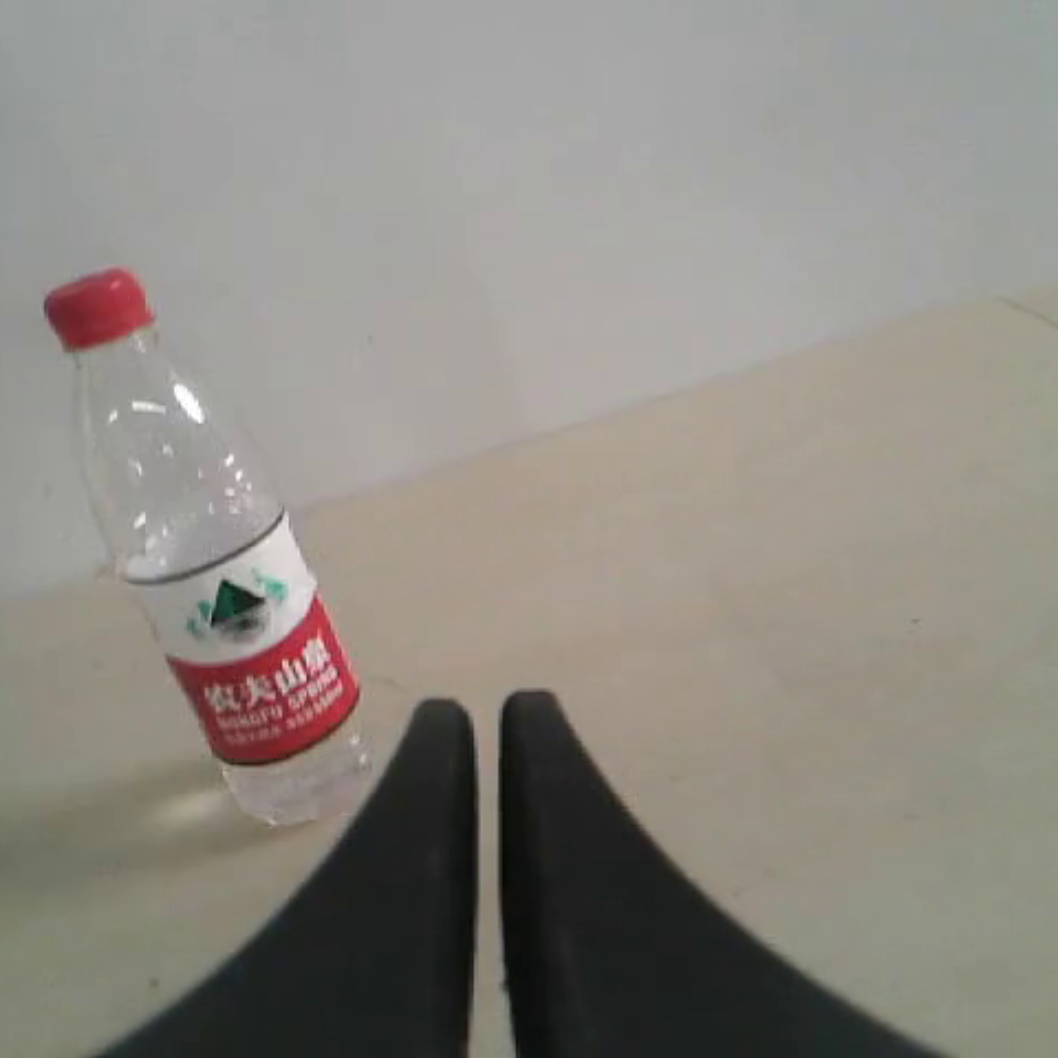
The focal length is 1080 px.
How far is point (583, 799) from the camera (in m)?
0.09
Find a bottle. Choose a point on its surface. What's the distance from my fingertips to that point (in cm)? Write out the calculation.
Where the fingertips would meet: at (472, 767), depth: about 12.0 cm
Bottle: at (195, 519), depth: about 38.8 cm
Forward = object depth - fingertip depth = 38.8 - 12.0 = 26.8 cm
Right of the fingertips: about -10.0 cm
Down from the fingertips: about -1.8 cm
Total distance = sqrt(forward^2 + right^2 + down^2) = sqrt(26.8^2 + (-10.0)^2 + (-1.8)^2) = 28.7 cm
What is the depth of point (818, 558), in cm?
52.6
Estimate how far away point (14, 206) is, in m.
0.63
